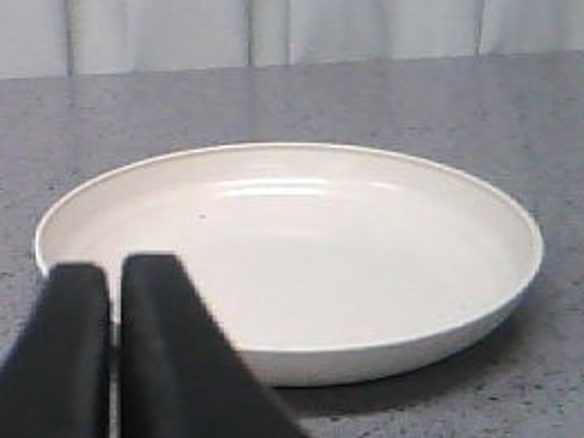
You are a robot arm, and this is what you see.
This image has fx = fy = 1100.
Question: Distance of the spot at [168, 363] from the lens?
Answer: 3.7 inches.

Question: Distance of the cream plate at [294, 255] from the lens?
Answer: 18.7 inches.

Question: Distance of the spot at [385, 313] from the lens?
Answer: 17.0 inches.

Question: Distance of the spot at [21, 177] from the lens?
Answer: 23.0 inches.

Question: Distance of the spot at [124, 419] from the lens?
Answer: 4.0 inches.

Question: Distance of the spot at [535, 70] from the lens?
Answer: 30.0 inches.

